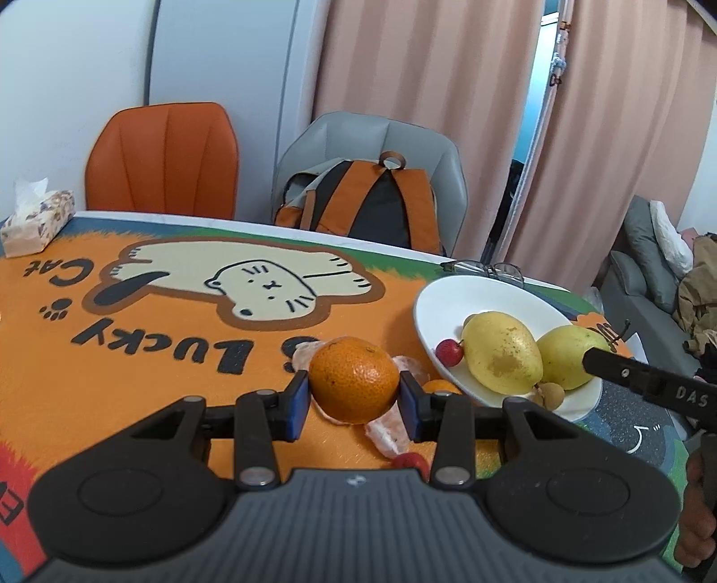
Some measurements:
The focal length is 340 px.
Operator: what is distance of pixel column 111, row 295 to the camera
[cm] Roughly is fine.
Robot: 29
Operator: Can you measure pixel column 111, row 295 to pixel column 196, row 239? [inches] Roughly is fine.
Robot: 6
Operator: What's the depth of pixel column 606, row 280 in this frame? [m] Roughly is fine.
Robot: 1.62
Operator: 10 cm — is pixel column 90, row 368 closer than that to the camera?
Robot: No
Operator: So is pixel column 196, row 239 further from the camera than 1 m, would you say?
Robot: No
